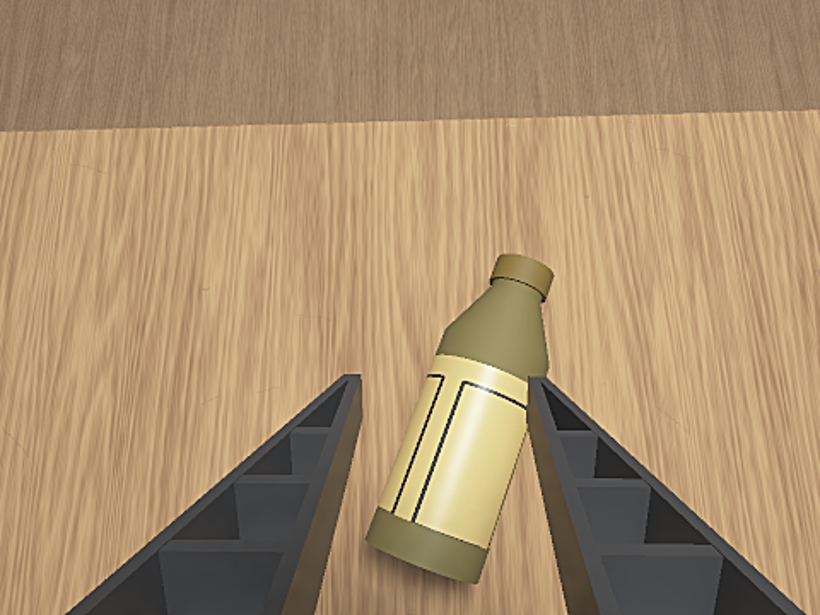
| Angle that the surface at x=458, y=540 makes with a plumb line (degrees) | 63 |
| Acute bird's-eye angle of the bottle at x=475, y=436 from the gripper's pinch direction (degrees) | 70 |
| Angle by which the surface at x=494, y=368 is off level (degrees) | 5 |
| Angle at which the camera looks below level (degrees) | 73 |
